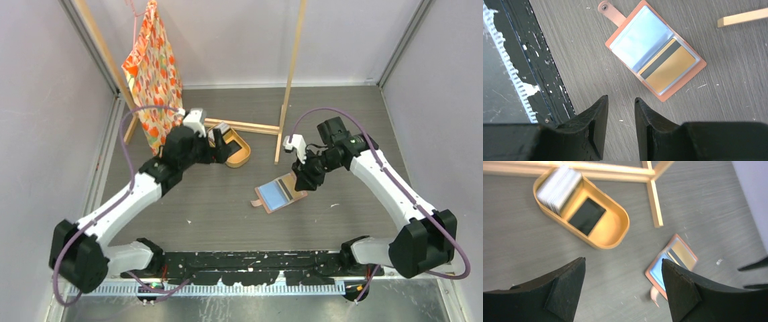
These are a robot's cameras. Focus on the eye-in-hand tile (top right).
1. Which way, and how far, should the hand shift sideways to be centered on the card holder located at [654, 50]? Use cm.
5.8 centimeters to the right
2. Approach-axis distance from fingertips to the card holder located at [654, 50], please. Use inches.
4.9 inches
